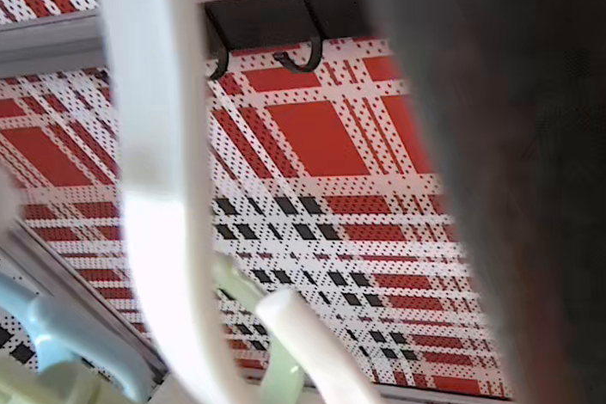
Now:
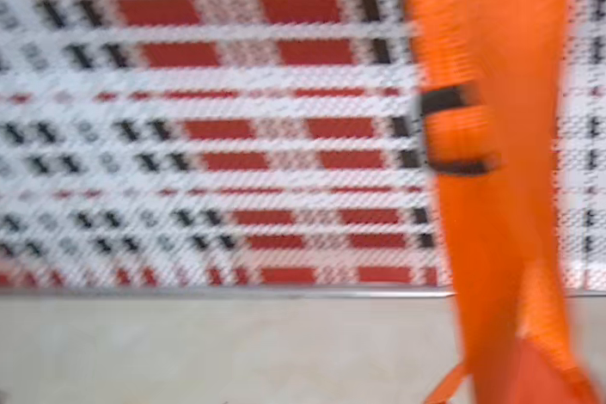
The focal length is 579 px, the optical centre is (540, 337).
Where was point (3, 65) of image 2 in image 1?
[253, 235]
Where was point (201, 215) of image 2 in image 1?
[390, 335]
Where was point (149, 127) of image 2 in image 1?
[352, 277]
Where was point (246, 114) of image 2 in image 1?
[423, 272]
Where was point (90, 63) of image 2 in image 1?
[311, 236]
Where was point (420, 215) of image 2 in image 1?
hidden
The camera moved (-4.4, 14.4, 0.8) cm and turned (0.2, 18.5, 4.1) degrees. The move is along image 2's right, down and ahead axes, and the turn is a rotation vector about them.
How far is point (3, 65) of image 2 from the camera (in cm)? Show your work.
Match in image 1: (253, 235)
Lens distortion: small, but non-square pixels can throw off triangulation
Depth ≈ 49.3 cm
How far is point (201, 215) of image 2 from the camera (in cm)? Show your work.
Match in image 1: (390, 335)
Lens distortion: small, but non-square pixels can throw off triangulation
Depth ≈ 61.9 cm
